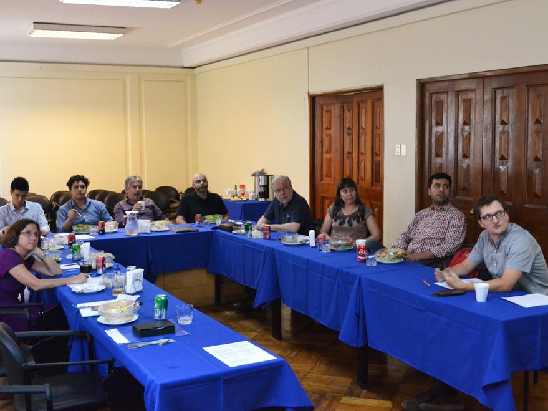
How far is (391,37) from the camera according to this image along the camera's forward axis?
6451 millimetres

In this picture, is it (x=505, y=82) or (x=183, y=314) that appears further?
(x=505, y=82)

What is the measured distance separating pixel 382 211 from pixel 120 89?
17.1 feet

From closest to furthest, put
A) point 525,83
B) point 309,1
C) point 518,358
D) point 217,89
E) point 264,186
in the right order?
point 518,358, point 525,83, point 309,1, point 264,186, point 217,89

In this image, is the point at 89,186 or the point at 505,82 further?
the point at 89,186

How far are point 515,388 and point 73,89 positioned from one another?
7950 millimetres

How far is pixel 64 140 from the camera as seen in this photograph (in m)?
9.74

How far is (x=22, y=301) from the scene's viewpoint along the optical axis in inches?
171

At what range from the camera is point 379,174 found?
6.91 meters

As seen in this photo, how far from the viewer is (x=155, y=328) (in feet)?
9.47

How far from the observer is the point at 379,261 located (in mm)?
4240

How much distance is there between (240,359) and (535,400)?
2135 millimetres

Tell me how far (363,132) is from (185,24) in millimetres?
2761

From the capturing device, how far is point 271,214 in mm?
6004

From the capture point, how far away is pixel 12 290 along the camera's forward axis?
3828 mm

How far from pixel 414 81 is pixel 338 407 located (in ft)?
11.9

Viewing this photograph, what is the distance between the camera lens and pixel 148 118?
33.7 ft

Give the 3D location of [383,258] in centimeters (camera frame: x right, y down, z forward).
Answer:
(74, 36, 422)

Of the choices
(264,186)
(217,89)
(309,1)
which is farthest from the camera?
(217,89)

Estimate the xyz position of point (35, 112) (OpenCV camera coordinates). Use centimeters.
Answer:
(-364, -142, 948)

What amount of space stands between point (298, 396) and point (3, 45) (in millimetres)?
8296

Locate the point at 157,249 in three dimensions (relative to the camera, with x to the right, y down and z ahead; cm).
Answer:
(-105, 39, 562)

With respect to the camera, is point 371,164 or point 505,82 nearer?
point 505,82
